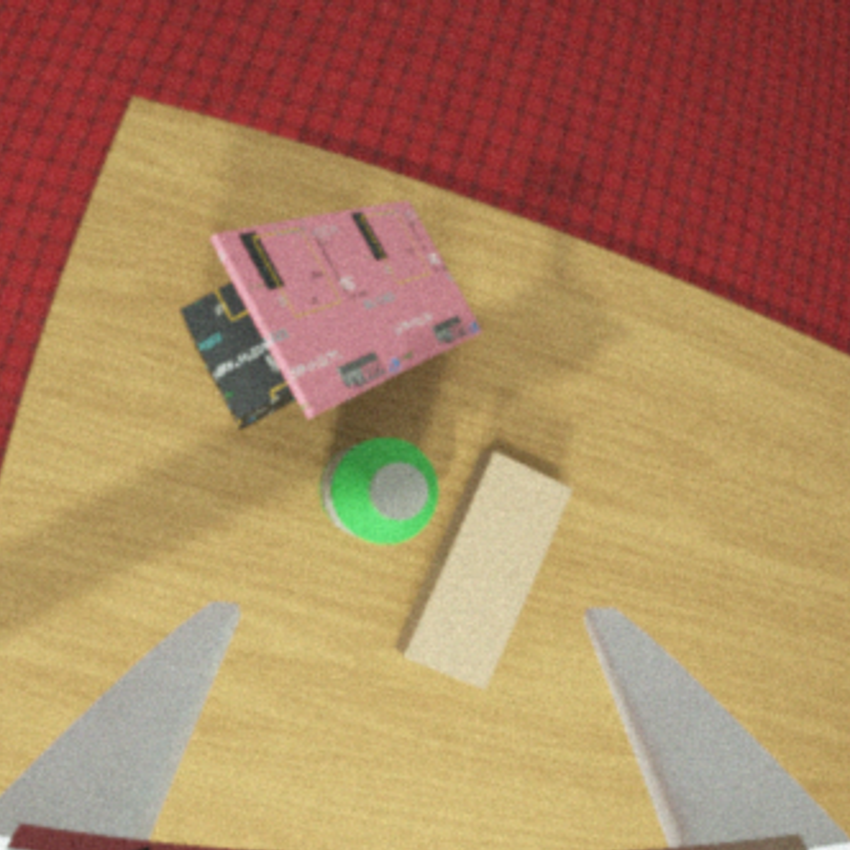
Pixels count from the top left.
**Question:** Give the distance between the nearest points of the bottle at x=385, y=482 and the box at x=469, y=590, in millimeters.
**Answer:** 34 millimetres.

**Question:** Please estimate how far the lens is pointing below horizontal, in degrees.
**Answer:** 77 degrees.

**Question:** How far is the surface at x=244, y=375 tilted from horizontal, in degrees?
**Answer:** 0 degrees.

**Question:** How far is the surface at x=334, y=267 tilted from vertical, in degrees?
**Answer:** 47 degrees.

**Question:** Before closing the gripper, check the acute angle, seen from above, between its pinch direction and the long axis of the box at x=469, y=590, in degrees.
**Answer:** 66 degrees.

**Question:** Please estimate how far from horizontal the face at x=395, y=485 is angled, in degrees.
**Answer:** 0 degrees.

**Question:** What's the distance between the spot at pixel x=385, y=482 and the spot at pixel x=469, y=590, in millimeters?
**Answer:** 144 millimetres.

